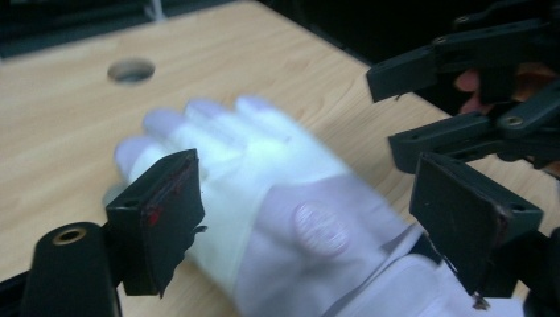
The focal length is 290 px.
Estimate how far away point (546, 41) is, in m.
0.143
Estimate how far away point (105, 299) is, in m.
0.046
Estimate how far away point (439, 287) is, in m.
0.134
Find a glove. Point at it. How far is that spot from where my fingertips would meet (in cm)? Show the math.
Where the fingertips would meet: at (304, 177), depth ≈ 11.4 cm
Glove: at (305, 242), depth ≈ 13.7 cm
Forward = object depth - fingertip depth = 13.7 - 11.4 = 2.3 cm
Right of the fingertips ≈ 0.3 cm
Down from the fingertips ≈ 3.2 cm
Straight-line distance = √(forward² + right² + down²) = √(2.3² + 0.3² + 3.2²) = 4.0 cm
